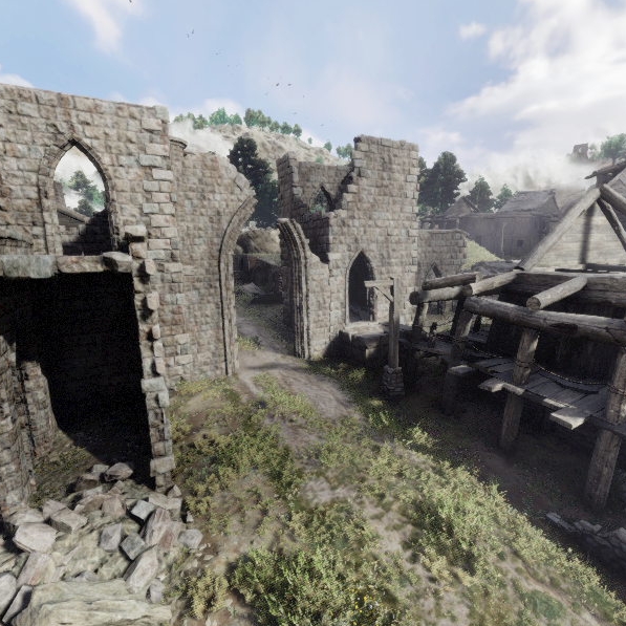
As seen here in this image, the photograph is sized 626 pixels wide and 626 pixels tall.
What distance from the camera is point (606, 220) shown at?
47.6 feet

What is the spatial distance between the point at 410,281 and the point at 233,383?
11.6 metres

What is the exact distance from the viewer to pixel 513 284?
1219 cm

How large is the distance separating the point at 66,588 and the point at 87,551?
104 cm

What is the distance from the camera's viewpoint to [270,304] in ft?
90.4

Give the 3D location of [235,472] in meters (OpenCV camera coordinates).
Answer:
(-2.11, 4.32, 9.17)

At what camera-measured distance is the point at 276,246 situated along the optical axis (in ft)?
160

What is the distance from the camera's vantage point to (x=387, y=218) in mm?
18226

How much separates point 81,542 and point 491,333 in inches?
537

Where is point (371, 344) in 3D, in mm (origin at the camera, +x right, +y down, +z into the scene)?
(2760, 1464, 15835)

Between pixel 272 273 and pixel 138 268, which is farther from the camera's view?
pixel 272 273

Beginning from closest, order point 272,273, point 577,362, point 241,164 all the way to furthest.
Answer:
point 577,362, point 272,273, point 241,164

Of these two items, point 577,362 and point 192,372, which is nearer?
point 577,362

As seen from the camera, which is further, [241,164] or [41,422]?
[241,164]

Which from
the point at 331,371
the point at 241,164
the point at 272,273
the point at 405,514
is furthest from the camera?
the point at 241,164

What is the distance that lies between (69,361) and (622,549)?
52.2ft

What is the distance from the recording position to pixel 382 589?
20.9 ft

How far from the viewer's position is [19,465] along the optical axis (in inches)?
305

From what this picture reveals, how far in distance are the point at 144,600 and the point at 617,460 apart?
11.5 metres

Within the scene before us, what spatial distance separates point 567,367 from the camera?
35.4ft

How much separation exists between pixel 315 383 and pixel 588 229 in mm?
13160

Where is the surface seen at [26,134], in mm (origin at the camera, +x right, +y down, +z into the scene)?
(-8994, -5609, 10411)

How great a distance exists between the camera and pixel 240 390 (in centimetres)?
1366
